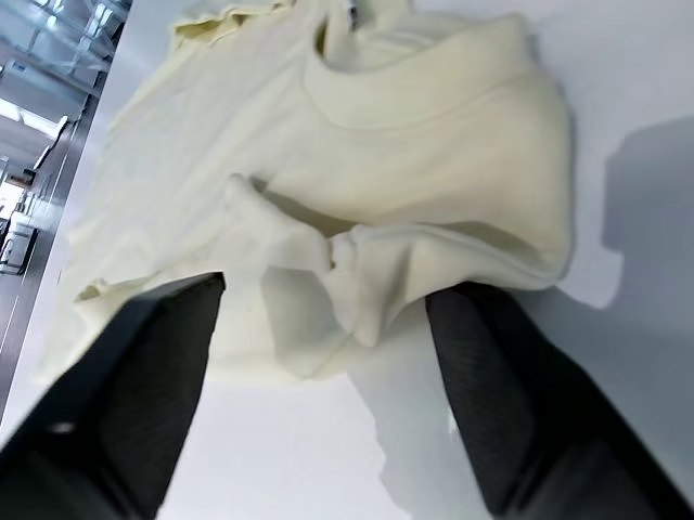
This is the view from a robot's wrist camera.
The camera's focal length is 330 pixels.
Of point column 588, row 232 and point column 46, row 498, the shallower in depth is point column 46, row 498.
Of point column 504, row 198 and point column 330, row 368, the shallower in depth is point column 504, row 198.
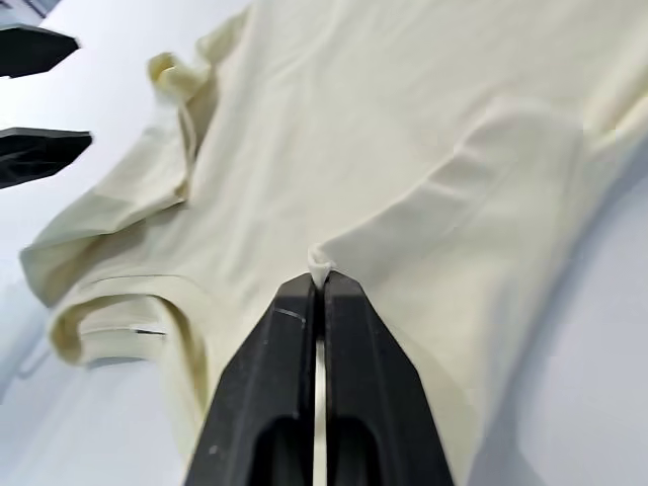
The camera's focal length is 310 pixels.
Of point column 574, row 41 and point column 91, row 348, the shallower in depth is point column 574, row 41.
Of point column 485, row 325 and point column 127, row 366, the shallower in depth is point column 485, row 325.
